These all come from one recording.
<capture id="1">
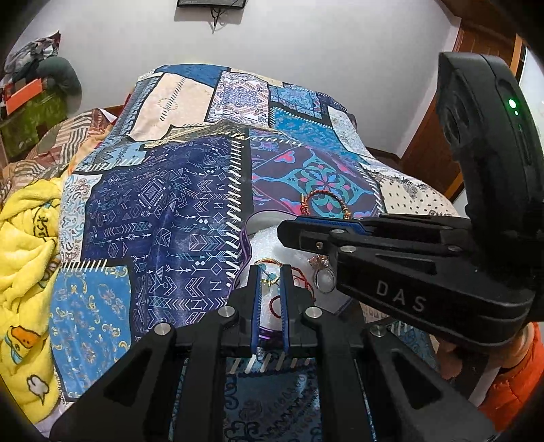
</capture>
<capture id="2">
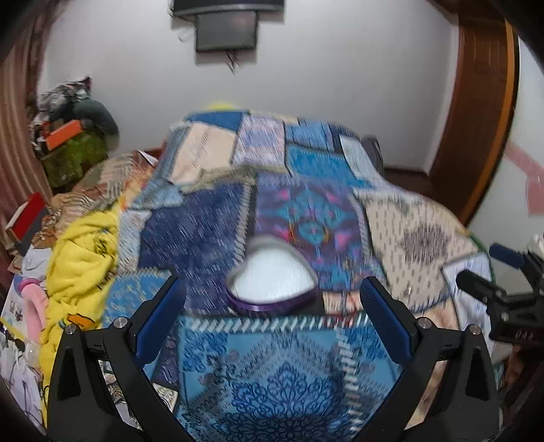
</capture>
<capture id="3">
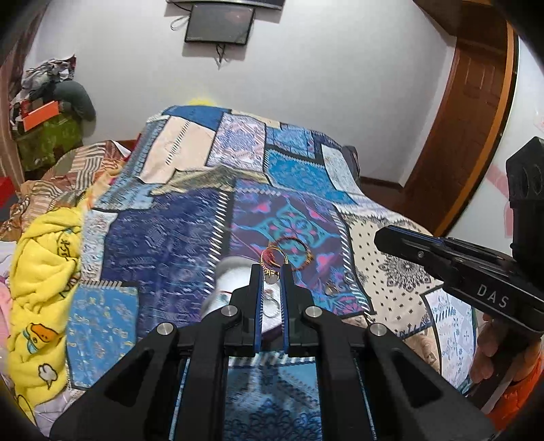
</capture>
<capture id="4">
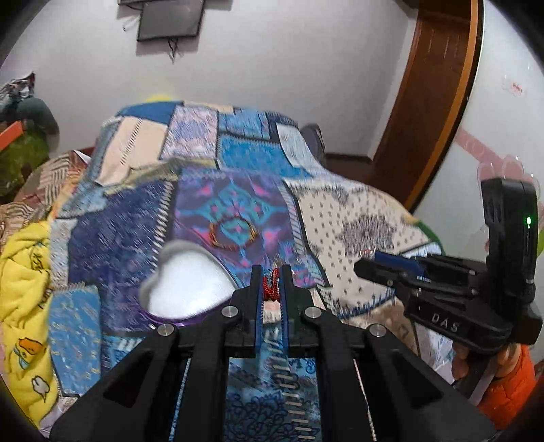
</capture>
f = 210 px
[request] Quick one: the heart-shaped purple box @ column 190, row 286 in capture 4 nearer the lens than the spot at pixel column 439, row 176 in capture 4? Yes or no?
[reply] Yes
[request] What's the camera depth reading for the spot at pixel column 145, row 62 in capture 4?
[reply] 856 mm
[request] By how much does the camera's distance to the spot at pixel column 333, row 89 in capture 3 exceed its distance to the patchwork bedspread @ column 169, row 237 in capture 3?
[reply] 1050 mm
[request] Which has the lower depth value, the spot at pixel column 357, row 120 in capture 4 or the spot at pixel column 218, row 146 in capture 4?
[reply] The spot at pixel column 218, row 146 in capture 4
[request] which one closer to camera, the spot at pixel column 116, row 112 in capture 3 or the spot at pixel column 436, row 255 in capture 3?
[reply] The spot at pixel column 436, row 255 in capture 3
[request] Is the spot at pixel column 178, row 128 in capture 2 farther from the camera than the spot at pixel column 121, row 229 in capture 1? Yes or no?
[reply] Yes
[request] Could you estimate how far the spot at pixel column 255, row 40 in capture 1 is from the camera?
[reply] 953 mm
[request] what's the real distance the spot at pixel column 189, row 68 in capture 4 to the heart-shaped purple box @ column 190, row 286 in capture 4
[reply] 1414 mm
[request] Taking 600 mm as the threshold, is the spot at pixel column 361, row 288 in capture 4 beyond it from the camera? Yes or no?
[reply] No
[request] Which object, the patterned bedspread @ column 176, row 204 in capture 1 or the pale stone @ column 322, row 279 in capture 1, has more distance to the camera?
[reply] The patterned bedspread
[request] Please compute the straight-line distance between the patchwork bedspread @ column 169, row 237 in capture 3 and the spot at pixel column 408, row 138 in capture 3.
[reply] 2239 mm
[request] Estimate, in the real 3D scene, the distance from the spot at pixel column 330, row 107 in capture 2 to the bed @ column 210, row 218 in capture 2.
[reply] 1472 mm
